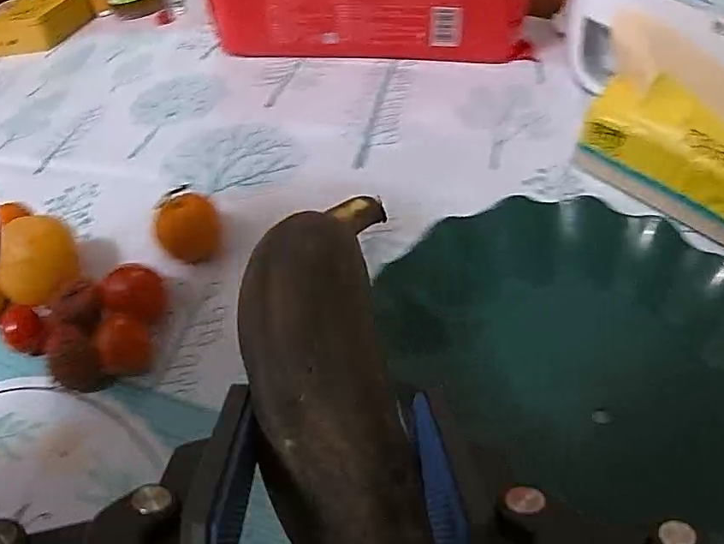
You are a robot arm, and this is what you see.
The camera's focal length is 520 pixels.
In the wrist camera image, does the smaller orange near x=184, y=220 need to be moved right or left to be at the green plate near x=588, y=344?

Right.

From what you can see, is the smaller orange near x=184, y=220 narrow enough to fit between fingers opened to 7 centimeters? True or false?

True.

